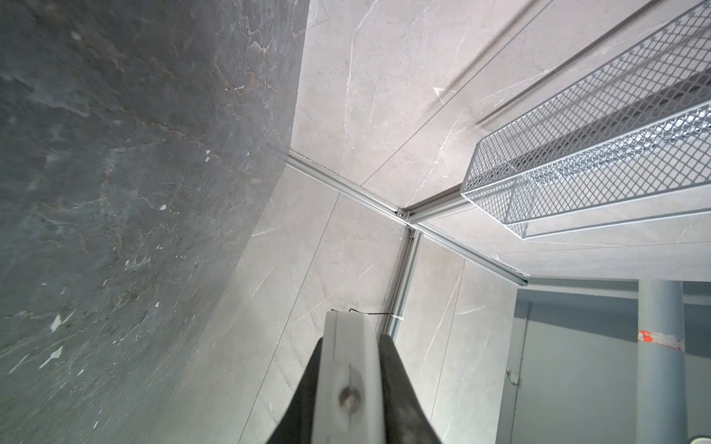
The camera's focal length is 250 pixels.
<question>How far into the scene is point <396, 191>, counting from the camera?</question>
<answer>about 716 millimeters</answer>
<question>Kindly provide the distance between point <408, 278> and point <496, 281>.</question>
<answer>about 386 millimeters</answer>
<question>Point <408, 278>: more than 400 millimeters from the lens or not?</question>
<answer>yep</answer>
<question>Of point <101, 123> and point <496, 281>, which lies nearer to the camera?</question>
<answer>point <101, 123></answer>
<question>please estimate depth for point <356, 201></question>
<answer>about 813 millimeters</answer>
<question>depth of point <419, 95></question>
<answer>about 394 millimeters</answer>
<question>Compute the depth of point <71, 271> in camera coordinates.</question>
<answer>about 121 millimeters</answer>
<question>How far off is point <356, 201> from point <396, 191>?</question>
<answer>about 153 millimeters</answer>
